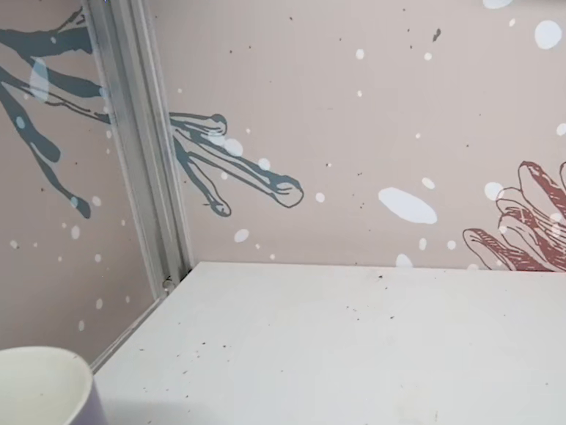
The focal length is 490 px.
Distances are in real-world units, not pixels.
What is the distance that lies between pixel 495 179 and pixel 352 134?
15.4 centimetres

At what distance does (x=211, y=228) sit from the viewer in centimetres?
59.4

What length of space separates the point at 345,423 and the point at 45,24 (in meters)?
0.390

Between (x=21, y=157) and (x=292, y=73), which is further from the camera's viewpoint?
(x=292, y=73)

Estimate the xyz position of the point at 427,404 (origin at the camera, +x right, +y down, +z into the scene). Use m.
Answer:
(0.097, 0.120, 0.306)

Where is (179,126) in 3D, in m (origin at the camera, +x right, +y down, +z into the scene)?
(-0.103, -0.081, 0.571)

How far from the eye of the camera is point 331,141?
1.736 feet

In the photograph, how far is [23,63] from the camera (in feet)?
1.462

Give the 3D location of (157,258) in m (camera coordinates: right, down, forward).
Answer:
(-0.134, 0.051, 0.581)

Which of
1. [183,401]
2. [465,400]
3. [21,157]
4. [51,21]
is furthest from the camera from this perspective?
[51,21]

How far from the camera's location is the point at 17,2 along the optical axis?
44.4cm

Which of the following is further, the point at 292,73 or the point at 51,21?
the point at 292,73

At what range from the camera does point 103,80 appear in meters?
0.530

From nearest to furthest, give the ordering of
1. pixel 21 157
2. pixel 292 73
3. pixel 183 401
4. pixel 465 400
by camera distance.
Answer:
pixel 465 400
pixel 183 401
pixel 21 157
pixel 292 73

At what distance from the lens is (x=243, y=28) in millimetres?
525

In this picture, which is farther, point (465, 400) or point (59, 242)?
point (59, 242)

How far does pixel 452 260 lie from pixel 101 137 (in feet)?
1.226

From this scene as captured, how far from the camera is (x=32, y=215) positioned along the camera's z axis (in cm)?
44.4

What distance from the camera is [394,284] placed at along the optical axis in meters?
0.461

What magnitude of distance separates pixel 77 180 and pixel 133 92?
100 mm

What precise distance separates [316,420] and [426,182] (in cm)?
28.7

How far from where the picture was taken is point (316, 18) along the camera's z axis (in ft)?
1.648

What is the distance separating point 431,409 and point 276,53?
1.176 feet
